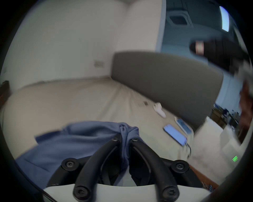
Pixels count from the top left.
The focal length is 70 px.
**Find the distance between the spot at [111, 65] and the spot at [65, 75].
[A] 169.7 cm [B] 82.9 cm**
B

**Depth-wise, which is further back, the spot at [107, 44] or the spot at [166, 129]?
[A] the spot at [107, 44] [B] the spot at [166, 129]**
A

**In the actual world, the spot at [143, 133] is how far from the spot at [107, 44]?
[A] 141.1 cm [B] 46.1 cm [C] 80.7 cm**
A

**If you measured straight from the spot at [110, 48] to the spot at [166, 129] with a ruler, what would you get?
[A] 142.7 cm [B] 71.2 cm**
A

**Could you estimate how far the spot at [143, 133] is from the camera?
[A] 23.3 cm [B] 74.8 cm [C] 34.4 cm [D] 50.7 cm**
C

